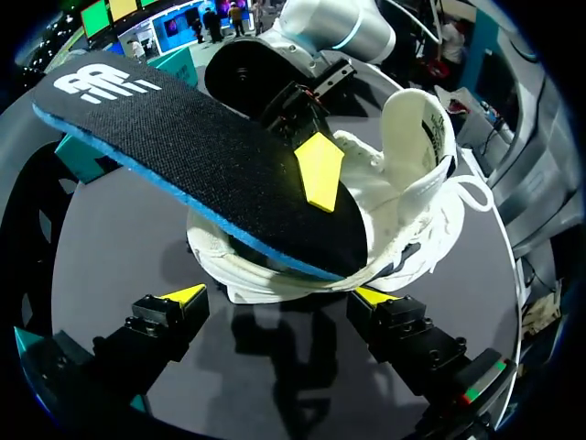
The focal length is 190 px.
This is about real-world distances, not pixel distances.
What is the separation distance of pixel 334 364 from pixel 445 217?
175 mm

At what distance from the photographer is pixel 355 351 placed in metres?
0.149

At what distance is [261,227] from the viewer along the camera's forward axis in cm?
7.2

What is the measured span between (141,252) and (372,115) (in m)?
0.463

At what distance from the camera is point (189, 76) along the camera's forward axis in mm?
385

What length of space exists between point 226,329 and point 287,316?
0.062 m

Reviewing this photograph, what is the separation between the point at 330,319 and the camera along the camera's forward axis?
16.7cm

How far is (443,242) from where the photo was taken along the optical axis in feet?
0.469

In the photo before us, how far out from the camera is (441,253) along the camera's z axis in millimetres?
148

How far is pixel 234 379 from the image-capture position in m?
0.138

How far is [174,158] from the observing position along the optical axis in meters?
0.057

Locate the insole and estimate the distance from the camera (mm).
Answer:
(184, 148), 61 mm

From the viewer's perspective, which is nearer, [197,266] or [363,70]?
[197,266]

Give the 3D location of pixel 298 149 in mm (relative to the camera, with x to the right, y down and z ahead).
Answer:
(6, -40, 108)

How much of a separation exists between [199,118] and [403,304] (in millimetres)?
119

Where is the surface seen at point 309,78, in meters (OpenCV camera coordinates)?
(0.018, -0.117, 0.129)

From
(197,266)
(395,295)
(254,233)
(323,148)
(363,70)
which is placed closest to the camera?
(254,233)

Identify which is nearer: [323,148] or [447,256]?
[323,148]

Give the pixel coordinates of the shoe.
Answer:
(412, 175)
